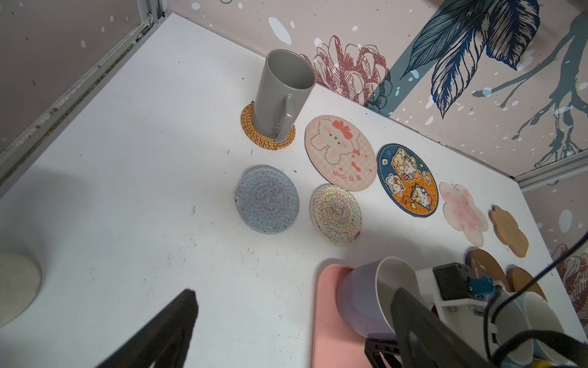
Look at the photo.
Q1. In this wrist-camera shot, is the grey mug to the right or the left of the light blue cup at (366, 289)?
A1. left

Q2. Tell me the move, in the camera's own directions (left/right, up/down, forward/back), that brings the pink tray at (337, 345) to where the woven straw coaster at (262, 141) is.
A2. 117 mm to the left, 277 mm up, 96 mm forward

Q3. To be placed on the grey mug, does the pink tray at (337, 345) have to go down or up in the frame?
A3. up

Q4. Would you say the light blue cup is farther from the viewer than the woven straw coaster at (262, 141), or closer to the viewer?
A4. closer

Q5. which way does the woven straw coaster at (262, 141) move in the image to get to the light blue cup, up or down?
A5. down

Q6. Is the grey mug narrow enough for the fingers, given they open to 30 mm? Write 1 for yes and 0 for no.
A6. 0

